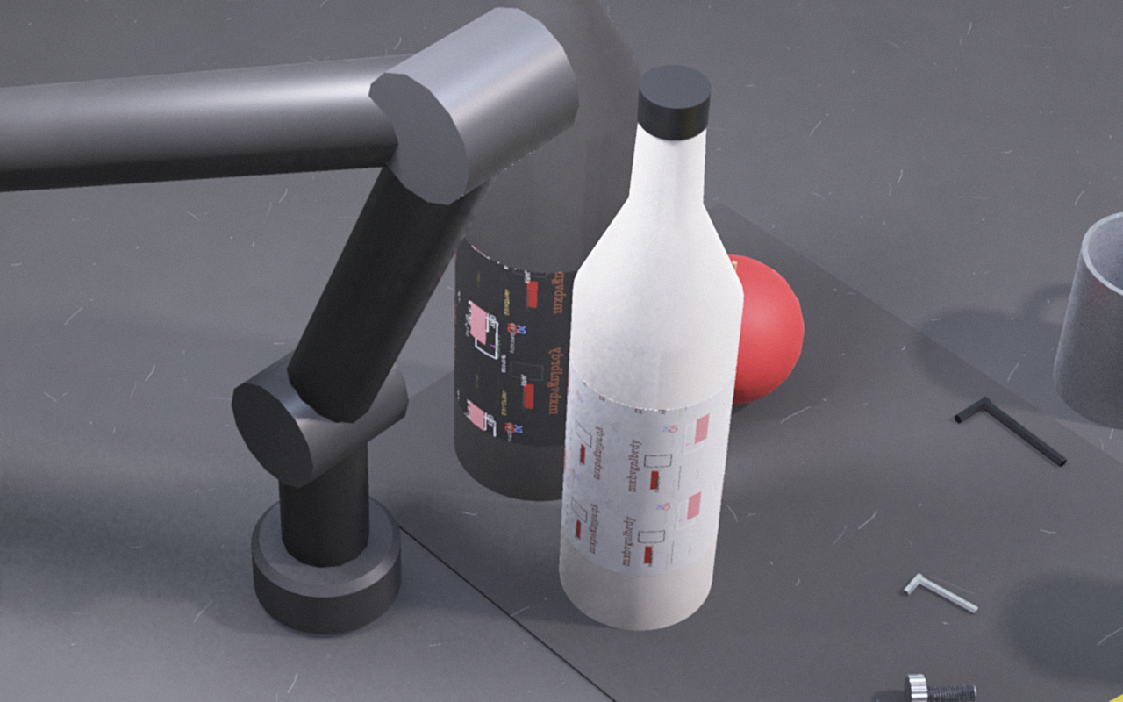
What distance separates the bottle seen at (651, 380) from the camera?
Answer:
111.5 centimeters
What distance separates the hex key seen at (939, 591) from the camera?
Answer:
125.1 centimeters
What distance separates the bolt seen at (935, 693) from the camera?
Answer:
119.2 centimeters
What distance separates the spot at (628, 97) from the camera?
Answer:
114.5 centimeters
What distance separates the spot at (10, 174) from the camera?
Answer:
102.0 centimeters
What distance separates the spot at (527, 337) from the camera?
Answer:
121.4 centimeters
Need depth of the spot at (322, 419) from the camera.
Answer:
113.1 centimeters
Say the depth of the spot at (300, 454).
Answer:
113.6 centimeters
